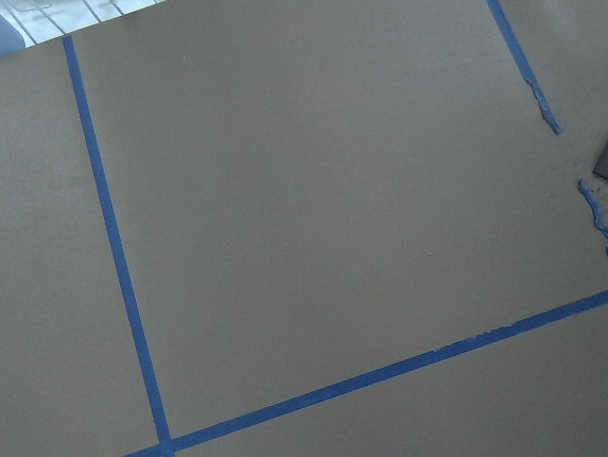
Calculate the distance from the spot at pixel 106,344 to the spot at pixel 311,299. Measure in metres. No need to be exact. 0.18
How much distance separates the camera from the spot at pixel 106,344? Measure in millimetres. 433
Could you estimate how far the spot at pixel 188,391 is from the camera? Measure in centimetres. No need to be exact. 42
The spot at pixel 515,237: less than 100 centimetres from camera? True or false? true
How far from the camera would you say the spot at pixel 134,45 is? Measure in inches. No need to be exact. 19
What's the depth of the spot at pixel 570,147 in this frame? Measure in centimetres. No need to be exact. 43
